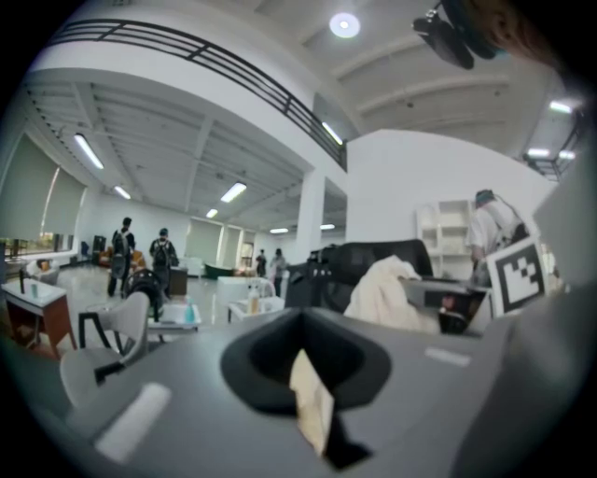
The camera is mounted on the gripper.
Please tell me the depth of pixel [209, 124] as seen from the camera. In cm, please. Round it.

120 cm

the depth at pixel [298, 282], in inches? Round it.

43 in

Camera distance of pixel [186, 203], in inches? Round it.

150 in

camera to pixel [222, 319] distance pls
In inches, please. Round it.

89 in

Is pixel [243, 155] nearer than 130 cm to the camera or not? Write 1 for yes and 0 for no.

0

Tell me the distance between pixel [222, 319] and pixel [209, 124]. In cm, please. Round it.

311 cm

